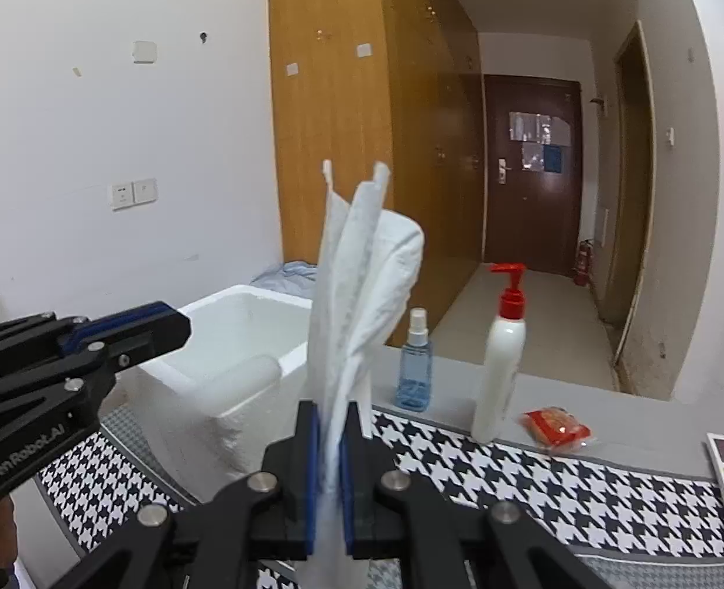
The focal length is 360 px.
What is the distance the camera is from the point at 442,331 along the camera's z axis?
228.9 cm

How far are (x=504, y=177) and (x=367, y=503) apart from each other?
3835mm

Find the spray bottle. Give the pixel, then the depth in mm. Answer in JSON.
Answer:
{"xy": [414, 366], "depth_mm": 418}

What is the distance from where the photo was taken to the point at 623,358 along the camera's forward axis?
165.8cm

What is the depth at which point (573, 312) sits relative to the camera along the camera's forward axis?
2.52m

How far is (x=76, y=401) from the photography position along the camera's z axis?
81 millimetres

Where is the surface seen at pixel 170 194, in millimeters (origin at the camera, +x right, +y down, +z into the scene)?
(-681, -372, 1128)

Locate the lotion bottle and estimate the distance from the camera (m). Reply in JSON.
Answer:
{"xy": [502, 366], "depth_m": 0.334}

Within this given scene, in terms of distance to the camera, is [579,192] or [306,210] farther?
[579,192]

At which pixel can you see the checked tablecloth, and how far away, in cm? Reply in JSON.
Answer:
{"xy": [560, 483], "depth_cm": 29.8}

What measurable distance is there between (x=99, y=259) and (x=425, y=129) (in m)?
1.56

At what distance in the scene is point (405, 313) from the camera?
1.76 m

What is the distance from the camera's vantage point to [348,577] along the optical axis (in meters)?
0.08

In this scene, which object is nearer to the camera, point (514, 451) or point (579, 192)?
point (514, 451)

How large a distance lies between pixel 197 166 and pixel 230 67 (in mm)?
483

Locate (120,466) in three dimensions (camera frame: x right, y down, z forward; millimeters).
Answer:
(-277, 197, 310)

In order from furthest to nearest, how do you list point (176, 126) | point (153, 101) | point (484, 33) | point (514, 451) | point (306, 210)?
point (484, 33) → point (306, 210) → point (176, 126) → point (153, 101) → point (514, 451)

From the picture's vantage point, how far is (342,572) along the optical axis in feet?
0.27

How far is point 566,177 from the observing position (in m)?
3.06

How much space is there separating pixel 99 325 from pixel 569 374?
7.001 ft
